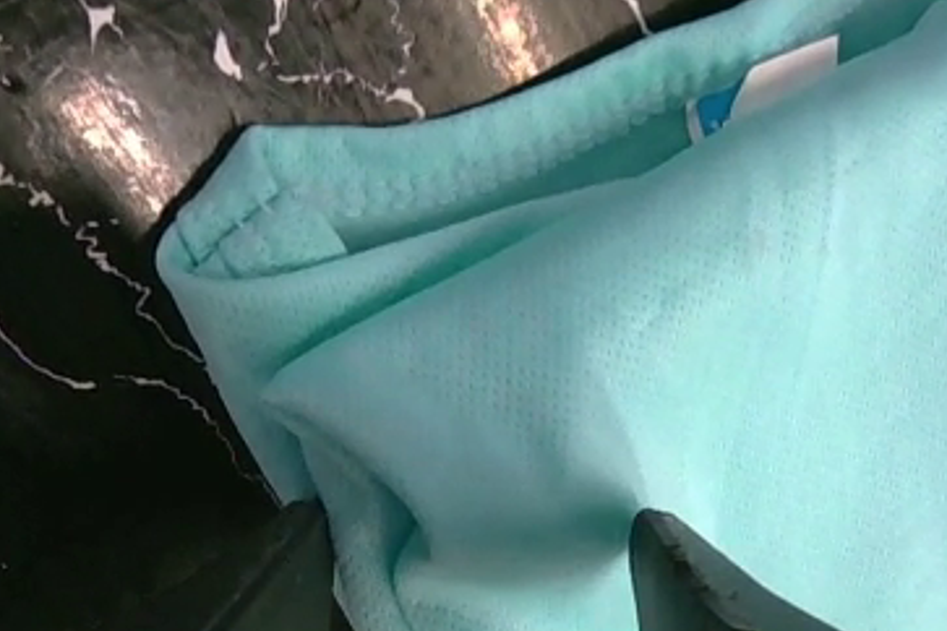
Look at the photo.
<question>How far must the fingertips go to be at the teal cloth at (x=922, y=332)? (Unit: centimeters)</question>
<answer>8.8cm in a straight line.</answer>
